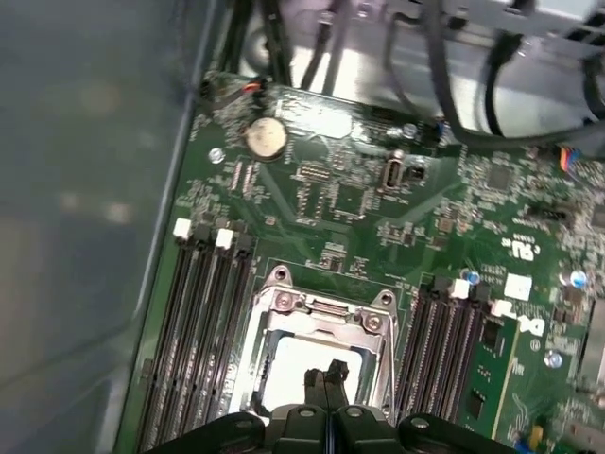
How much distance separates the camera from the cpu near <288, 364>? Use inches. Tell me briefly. The cpu near <288, 364> has a depth from the camera of 7.3 in.
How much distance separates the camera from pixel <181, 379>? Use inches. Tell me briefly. Pixel <181, 379> has a depth from the camera of 7.5 in.
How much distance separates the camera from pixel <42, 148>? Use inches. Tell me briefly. Pixel <42, 148> has a depth from the camera of 3.8 in.
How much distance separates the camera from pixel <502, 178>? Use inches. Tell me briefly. Pixel <502, 178> has a depth from the camera of 7.7 in.
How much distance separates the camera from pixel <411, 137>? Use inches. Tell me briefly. Pixel <411, 137> has a depth from the camera of 7.7 in.
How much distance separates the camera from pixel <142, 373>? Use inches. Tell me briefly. Pixel <142, 373> has a depth from the camera of 7.5 in.
